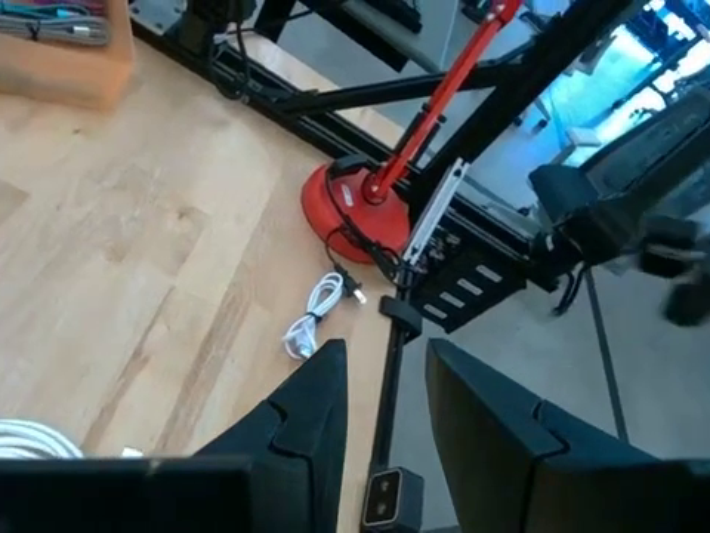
By how much should the gripper move forward to bring its tips level with the black plug near 355,292?
A: 0.194 m B: 0.819 m C: 1.683 m D: 0.398 m
-> D
